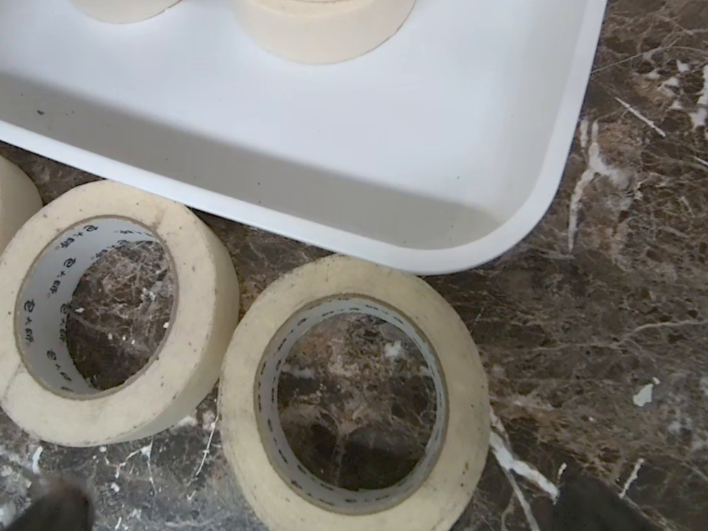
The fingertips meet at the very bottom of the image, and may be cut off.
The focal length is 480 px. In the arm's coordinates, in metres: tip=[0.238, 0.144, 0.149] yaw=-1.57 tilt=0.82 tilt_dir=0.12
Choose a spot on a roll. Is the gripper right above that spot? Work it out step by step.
Roll: at (350, 527)
Going straight down, the gripper lands at: (364, 455)
Offset right in the image ≈ -0.004 m
Offset up in the image ≈ -0.022 m
Image right, in the arm's axes = (cos(yaw), sin(yaw)) = (cos(-1.57), sin(-1.57)) = (0.001, -1.000)
Image up, in the arm's axes = (-sin(yaw), cos(yaw)) = (1.000, 0.001)
Move = offset right × image right + offset up × image up = -0.004 × (0.001, -1.000) + (-0.022) × (1.000, 0.001) = (-0.022, 0.004) m
Goal = tip + move = (0.238, 0.144) + (-0.022, 0.004) = (0.216, 0.148) m
Length of the move = √((-0.022)² + 0.004²) = 0.022 m
Lined up (within 0.02 m)? 0.022 ≥ 0.02, so no
